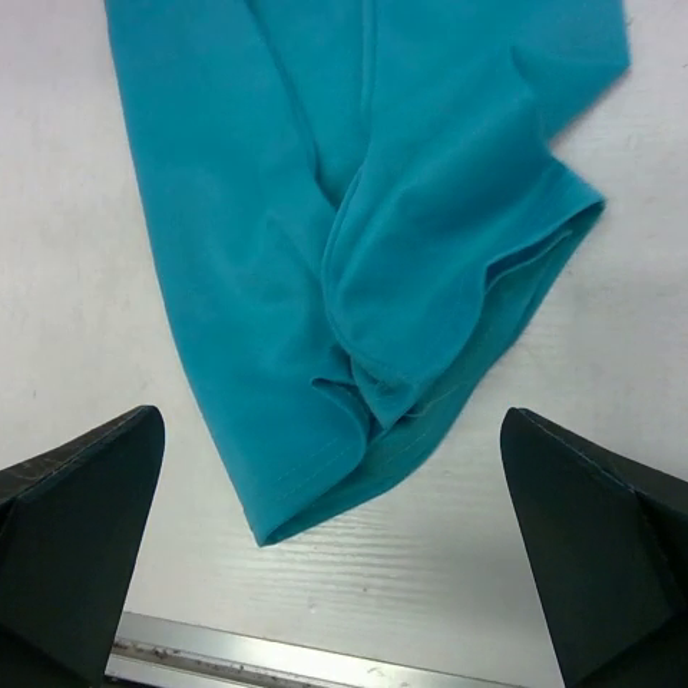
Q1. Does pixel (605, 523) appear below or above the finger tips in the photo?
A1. below

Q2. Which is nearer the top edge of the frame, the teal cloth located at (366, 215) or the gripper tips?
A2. the teal cloth located at (366, 215)

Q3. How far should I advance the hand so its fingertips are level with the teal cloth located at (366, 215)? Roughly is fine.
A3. 11 cm

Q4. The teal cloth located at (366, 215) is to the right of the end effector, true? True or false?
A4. true

